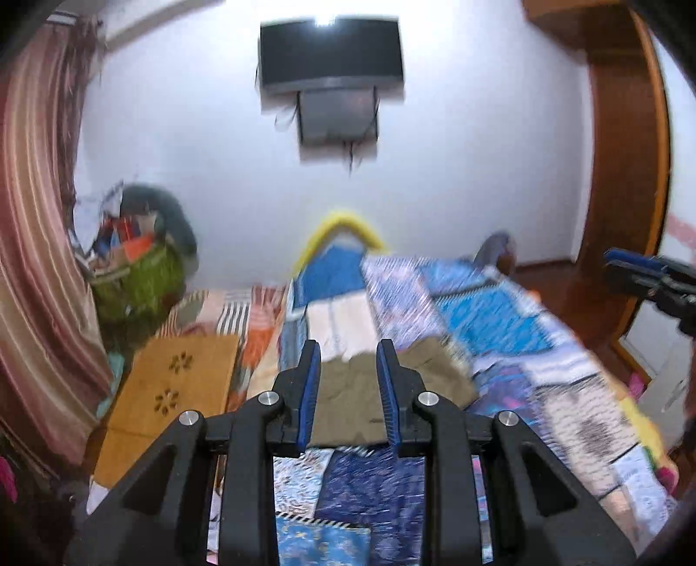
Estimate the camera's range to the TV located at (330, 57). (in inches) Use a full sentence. Seen from the camera, the TV located at (330, 57) lies at a depth of 37.8 in.
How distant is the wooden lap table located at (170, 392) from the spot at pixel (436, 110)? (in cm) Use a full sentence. The distance from the spot at pixel (436, 110) to the wooden lap table located at (170, 392) is 166.9 cm.
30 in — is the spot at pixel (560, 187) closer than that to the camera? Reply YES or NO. NO
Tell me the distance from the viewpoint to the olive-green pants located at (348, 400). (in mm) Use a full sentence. The distance from the camera to the olive-green pants located at (348, 400) is 438 mm.
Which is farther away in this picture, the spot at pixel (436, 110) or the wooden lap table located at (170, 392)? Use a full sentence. Given the spot at pixel (436, 110) and the wooden lap table located at (170, 392), the farther one from the lens is the spot at pixel (436, 110).
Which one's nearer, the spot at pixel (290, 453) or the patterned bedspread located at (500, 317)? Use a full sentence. In the depth comparison of the spot at pixel (290, 453) and the patterned bedspread located at (500, 317), the closer one is the spot at pixel (290, 453).
